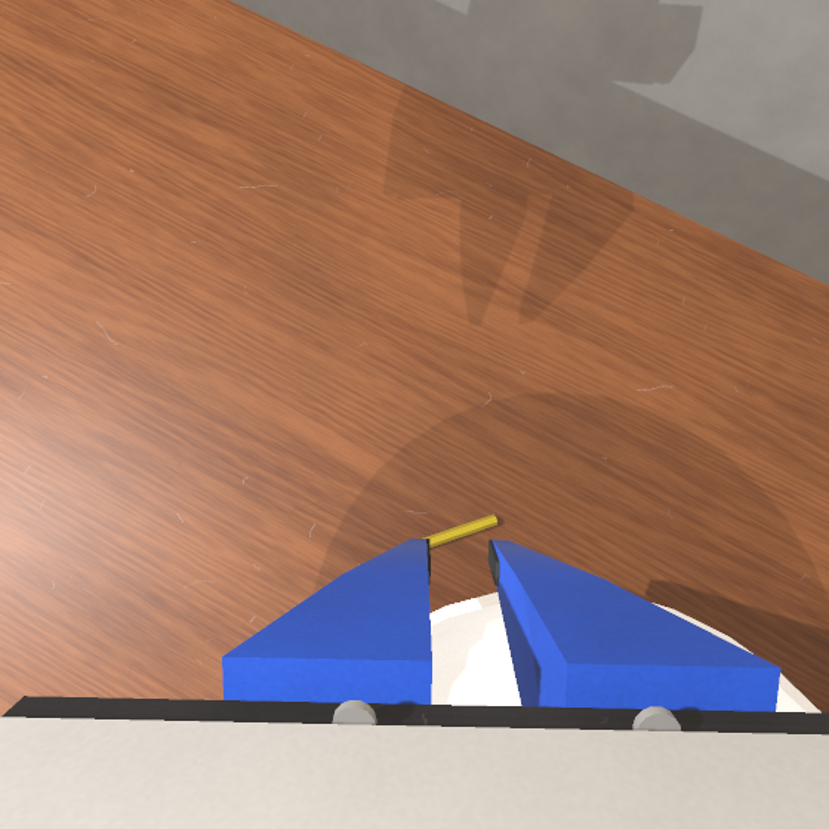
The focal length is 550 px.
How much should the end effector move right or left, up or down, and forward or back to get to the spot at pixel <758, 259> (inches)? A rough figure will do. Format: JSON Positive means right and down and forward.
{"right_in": 6, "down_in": -3, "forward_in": 5}

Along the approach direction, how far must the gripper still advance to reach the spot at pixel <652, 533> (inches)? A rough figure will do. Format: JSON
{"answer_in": 3}

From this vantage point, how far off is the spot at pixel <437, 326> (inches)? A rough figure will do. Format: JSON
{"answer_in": 9}

